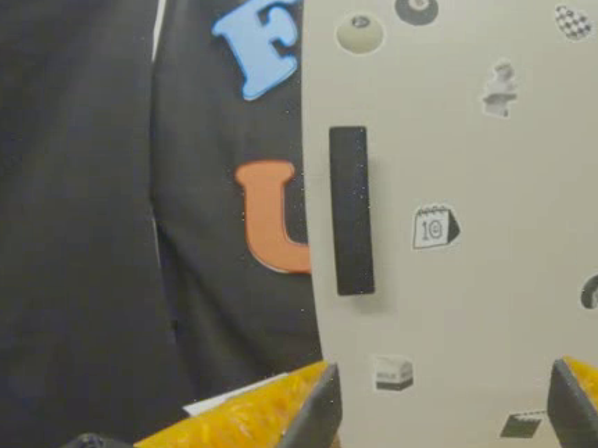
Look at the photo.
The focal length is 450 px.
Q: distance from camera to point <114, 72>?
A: 112 cm.
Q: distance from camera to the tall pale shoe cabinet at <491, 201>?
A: 37 cm.
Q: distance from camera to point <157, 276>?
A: 120 cm.
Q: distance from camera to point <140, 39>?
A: 117 cm.
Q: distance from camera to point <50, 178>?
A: 101 cm.
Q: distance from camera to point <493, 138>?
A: 37 cm.
